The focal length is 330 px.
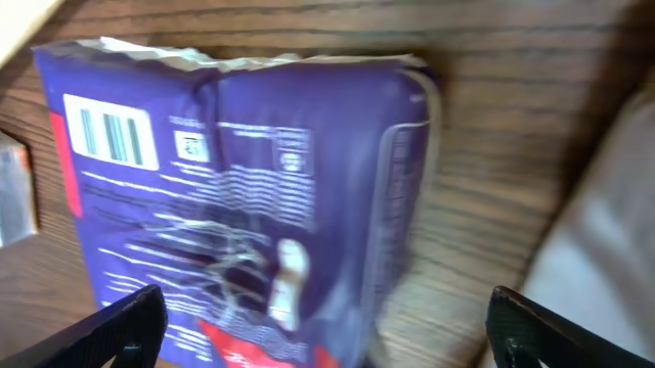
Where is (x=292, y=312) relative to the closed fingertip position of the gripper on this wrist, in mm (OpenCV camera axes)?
(-10, 5, 6)

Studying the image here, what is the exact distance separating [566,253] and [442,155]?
0.06 meters

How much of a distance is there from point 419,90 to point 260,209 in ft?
0.17

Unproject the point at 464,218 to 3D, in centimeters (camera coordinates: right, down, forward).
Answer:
(5.5, 1.4, 13.1)

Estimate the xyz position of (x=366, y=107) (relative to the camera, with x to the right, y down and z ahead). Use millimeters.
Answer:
(10, -17, 75)

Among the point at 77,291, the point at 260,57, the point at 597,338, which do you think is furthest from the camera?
the point at 77,291

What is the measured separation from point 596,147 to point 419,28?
70mm

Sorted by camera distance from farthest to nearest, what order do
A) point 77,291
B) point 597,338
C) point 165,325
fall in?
point 77,291 → point 165,325 → point 597,338

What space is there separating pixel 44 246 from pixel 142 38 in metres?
0.19

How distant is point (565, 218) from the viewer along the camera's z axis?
0.388 feet

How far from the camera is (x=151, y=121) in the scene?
92 mm

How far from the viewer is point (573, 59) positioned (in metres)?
0.10

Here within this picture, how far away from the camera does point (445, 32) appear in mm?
110

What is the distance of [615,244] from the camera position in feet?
0.38

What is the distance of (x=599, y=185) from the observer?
0.364ft

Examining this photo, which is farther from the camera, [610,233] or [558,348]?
[610,233]

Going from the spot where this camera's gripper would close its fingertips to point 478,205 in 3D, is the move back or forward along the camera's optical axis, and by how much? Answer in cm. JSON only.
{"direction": "forward", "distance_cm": 3.2}

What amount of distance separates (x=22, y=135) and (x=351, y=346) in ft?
0.78

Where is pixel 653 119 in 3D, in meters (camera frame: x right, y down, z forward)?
(0.099, -0.019, 0.100)

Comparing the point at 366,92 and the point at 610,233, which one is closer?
the point at 366,92

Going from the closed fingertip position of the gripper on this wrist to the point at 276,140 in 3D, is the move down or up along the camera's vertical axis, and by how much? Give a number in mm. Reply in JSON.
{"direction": "up", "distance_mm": 45}

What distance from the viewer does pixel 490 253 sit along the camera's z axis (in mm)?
132

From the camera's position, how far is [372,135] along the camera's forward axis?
0.251ft

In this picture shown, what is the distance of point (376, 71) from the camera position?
0.08m

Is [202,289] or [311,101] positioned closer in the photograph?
[311,101]

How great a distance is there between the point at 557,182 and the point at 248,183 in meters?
0.10

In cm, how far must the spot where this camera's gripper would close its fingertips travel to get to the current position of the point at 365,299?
1.2
